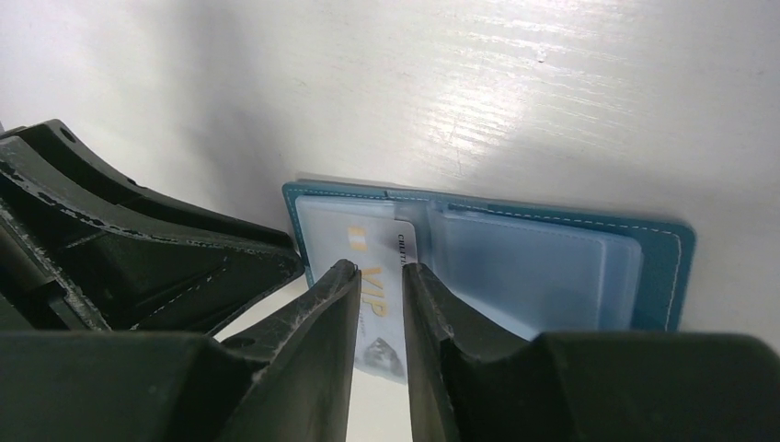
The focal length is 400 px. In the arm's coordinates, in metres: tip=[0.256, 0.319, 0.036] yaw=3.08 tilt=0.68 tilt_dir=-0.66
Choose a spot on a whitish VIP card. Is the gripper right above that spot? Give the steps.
Whitish VIP card: at (369, 239)
Going straight down, the gripper lands at: (403, 248)
Error right in the image: about -0.017 m
Error up in the image: about -0.002 m
Image right, in the arm's axes = (cos(yaw), sin(yaw)) = (cos(3.08), sin(3.08)) = (-0.998, 0.062)
Image up, in the arm's axes = (-sin(yaw), cos(yaw)) = (-0.062, -0.998)
Move = error right * image right + error up * image up = -0.017 * (-0.998, 0.062) + (-0.002) * (-0.062, -0.998) = (0.017, 0.001) m
Target = tip + move = (0.256, 0.319) + (0.017, 0.001) = (0.273, 0.320) m
Distance to move = sqrt(0.017^2 + 0.001^2) = 0.017 m
Lined up (within 0.02 m)? 0.017 < 0.02, so yes
